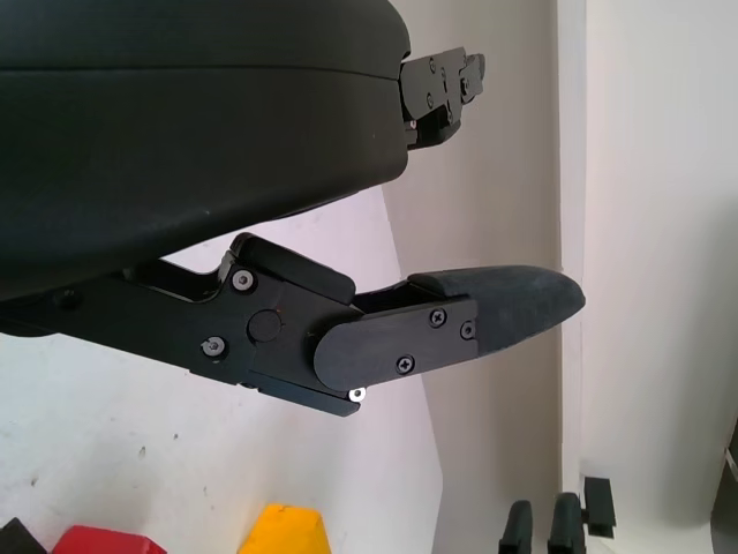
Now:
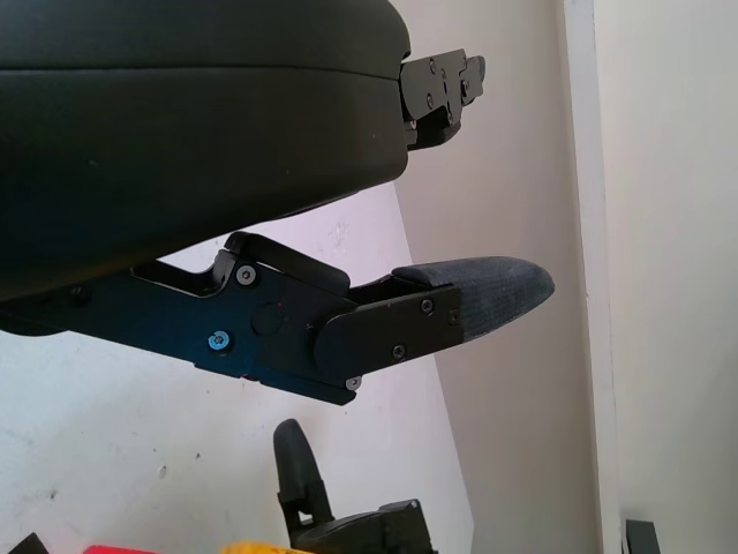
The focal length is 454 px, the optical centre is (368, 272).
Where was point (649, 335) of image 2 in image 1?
[619, 312]
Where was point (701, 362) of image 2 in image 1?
[665, 339]
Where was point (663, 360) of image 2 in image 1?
[630, 336]
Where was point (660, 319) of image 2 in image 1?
[630, 297]
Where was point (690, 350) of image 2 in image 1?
[656, 327]
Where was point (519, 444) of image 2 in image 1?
[490, 411]
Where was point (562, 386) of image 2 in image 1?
[533, 357]
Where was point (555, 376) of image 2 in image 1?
[527, 348]
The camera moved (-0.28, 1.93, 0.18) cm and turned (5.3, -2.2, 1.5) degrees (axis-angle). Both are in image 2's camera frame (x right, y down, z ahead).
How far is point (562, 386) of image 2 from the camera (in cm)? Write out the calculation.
In image 1: (533, 357)
Lens distortion: small
With the camera's turn undone = (533, 357) rotated by (-5.3, 2.2, -1.5) degrees = (560, 398)
Disparity in y = 398 - 386 = 12 px
Pixels from centre = 398 - 272 = 126 px
Depth = (focal length * move down - pixels from centre * move ahead) / disparity = (454 * 1.93 - 126 * 0.18) / 12 = (876.22 - 22.68) / 12 = 853.54 / 12 = 71.1 cm
